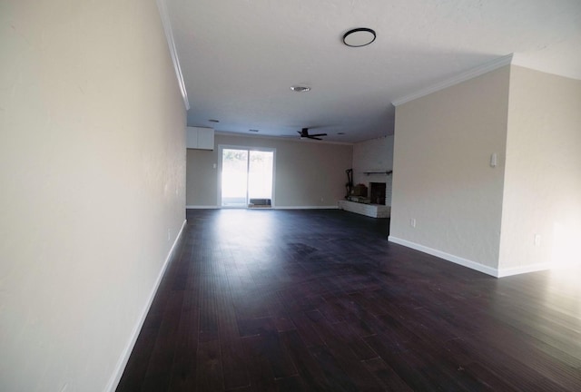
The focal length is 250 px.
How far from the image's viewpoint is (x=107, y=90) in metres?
1.06

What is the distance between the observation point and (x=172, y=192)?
3379 mm

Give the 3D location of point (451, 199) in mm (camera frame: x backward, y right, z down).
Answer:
(-3414, 2160, 43)

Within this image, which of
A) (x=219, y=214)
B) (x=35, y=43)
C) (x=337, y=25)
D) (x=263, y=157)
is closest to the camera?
(x=35, y=43)

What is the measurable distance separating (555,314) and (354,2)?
3.02 metres

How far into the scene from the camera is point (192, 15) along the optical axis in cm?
219

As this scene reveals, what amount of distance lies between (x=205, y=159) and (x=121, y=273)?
6994 mm

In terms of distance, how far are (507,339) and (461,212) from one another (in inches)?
73.3

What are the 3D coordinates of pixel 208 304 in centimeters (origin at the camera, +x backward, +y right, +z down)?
(-209, -67, 89)

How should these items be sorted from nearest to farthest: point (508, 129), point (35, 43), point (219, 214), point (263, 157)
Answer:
point (35, 43) < point (508, 129) < point (219, 214) < point (263, 157)

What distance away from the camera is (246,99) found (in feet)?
14.7

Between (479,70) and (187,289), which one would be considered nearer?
(187,289)

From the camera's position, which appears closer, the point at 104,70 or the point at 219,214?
the point at 104,70

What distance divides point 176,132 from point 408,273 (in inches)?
139

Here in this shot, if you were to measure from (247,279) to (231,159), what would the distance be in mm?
6168

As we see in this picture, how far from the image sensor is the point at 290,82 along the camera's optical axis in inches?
142

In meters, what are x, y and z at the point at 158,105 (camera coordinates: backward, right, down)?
(-2.18, -1.13, -0.77)

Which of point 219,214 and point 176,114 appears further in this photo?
point 219,214

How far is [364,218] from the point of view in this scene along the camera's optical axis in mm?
7277

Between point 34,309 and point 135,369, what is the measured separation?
3.26 feet

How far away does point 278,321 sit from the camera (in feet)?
6.14

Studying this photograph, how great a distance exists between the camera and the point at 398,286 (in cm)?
257

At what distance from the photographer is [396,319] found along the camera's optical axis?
1943 mm
